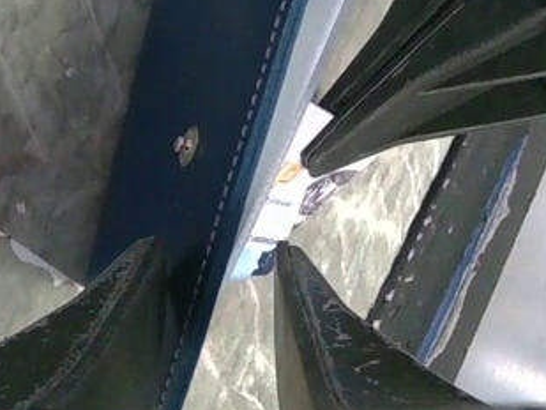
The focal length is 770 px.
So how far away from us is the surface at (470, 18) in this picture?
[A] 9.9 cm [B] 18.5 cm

B

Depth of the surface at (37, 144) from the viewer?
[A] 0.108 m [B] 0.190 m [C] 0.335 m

B

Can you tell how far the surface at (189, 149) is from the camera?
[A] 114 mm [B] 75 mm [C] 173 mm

C

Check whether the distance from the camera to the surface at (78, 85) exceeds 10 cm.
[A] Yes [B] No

A

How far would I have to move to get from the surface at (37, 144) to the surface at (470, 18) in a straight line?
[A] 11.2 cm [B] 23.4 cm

A

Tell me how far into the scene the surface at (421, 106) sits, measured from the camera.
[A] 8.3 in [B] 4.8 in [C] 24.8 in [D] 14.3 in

A

